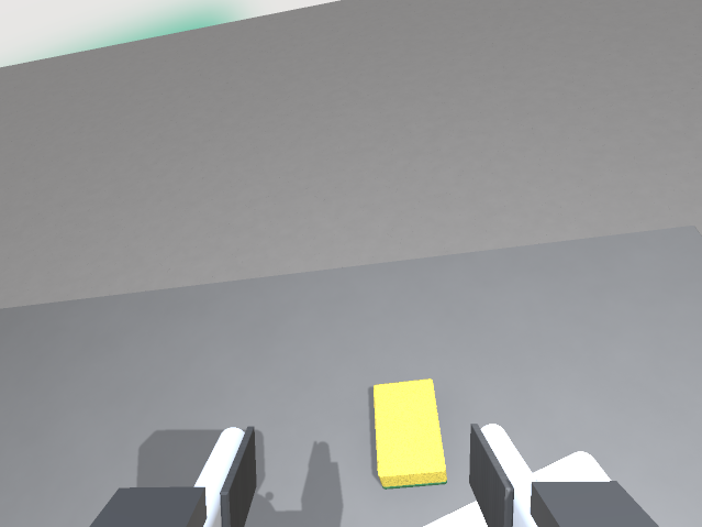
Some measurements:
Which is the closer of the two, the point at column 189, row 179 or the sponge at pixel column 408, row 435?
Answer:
the sponge at pixel column 408, row 435
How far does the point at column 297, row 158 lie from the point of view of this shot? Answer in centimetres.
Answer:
about 259.8 centimetres
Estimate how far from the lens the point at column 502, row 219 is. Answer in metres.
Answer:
about 2.001 metres
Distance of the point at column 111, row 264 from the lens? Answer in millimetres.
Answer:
about 2266 millimetres
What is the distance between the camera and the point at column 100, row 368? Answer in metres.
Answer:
about 0.724 metres
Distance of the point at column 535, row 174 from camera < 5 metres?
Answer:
yes
